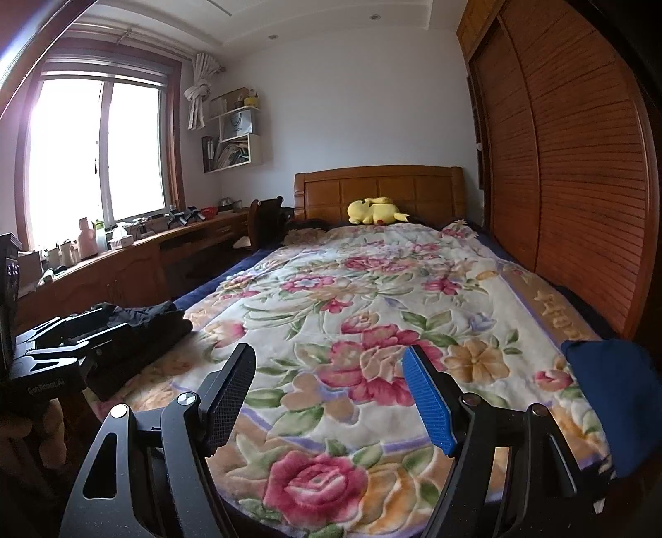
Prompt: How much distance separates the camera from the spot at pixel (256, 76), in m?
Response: Maybe 1.817 metres.

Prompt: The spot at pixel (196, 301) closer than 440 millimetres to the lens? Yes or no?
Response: no

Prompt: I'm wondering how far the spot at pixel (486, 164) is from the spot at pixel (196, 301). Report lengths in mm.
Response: Somewhere around 1875 millimetres.

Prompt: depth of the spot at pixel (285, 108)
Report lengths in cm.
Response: Approximately 191.6 centimetres.

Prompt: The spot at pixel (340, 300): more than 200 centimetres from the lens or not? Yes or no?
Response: no

